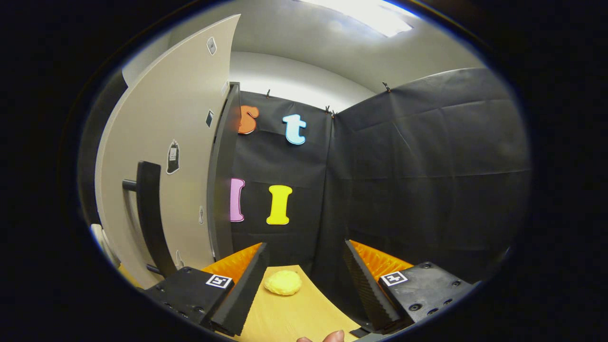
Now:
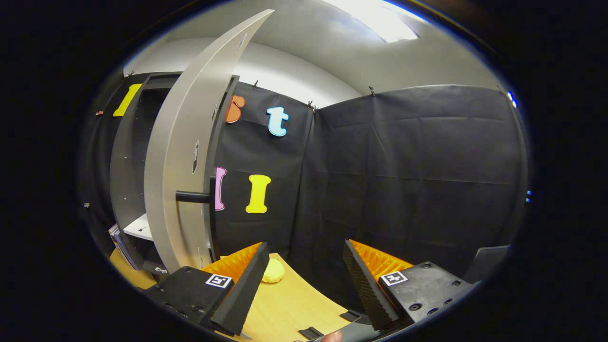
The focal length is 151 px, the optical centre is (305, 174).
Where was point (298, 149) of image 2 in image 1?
[319, 156]
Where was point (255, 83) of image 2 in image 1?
[268, 93]
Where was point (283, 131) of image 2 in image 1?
[302, 139]
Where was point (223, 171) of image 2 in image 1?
[241, 182]
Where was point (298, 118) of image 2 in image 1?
[316, 124]
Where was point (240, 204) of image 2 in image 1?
[260, 215]
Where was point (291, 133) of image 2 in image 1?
[311, 141]
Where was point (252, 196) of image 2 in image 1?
[273, 207]
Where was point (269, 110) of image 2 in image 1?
[284, 118]
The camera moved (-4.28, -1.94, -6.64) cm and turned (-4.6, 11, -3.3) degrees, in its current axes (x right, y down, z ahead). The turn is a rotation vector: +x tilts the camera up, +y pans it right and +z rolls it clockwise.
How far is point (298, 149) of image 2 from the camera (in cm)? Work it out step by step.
Match in image 1: (319, 156)
Lens distortion: small
Corrected for the turn = (319, 156) rotated by (4.6, -11, 3.3) degrees = (291, 144)
Disparity in x = 291 - 298 = -7 px, too small to triangulate
Depth ≈ 128.6 cm
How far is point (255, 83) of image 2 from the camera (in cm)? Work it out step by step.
Match in image 1: (268, 93)
Lens distortion: too large to triangulate
Depth ≈ 94.6 cm
